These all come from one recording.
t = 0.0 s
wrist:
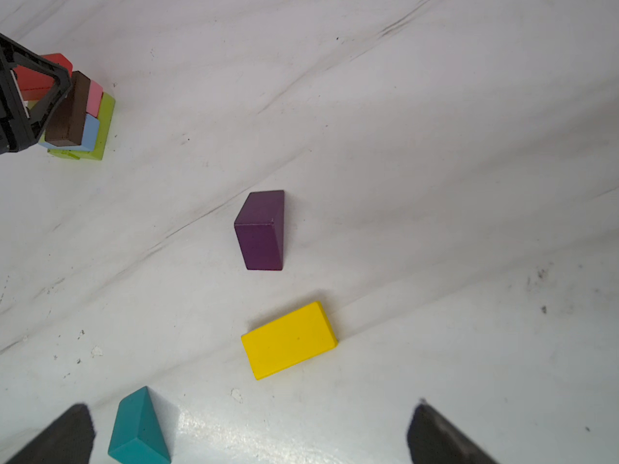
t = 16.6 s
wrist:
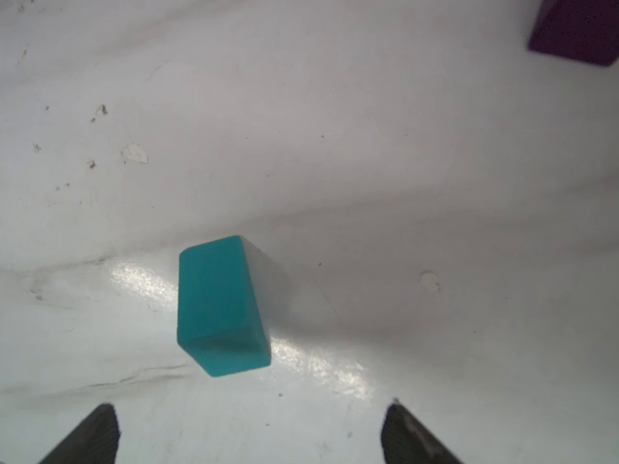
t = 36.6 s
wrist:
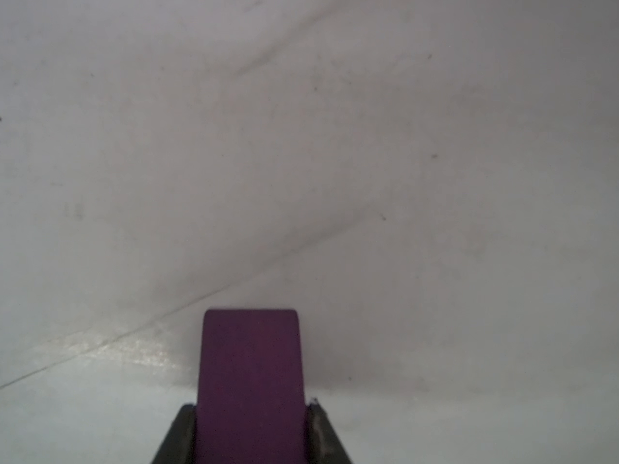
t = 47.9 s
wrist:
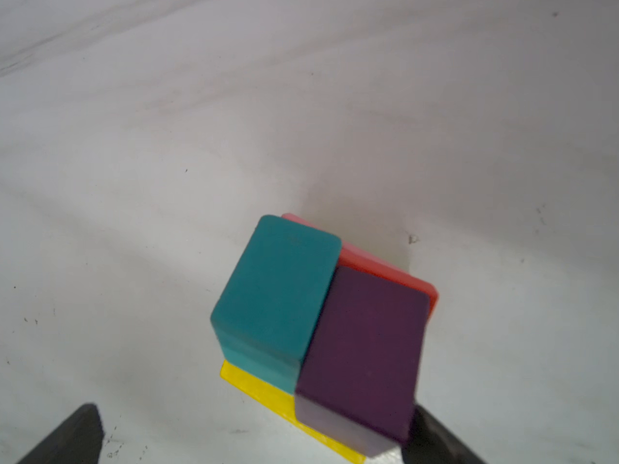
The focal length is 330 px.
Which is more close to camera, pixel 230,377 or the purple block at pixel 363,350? the purple block at pixel 363,350
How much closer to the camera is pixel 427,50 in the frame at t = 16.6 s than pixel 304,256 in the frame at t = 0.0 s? 10.5 centimetres
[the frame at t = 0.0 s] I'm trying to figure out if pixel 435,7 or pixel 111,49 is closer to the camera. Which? pixel 435,7
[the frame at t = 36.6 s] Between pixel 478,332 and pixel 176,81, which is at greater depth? pixel 478,332
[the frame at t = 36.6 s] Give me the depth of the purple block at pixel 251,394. ~8.6 centimetres
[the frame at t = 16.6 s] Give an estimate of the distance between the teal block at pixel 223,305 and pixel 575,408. ~14.5 centimetres
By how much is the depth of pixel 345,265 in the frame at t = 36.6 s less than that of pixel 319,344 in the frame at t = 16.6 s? 4.5 centimetres
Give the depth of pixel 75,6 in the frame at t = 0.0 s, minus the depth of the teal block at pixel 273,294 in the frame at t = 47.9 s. 22.9 centimetres
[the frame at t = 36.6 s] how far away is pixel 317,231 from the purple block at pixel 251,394 ~4.7 centimetres
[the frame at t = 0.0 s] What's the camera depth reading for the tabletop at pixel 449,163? ~23.5 centimetres
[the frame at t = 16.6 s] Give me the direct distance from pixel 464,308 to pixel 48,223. ~19.3 centimetres
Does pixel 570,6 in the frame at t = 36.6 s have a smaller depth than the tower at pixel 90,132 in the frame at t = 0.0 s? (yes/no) yes
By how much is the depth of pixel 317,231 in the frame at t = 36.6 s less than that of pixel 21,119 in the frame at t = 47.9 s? 11.8 centimetres
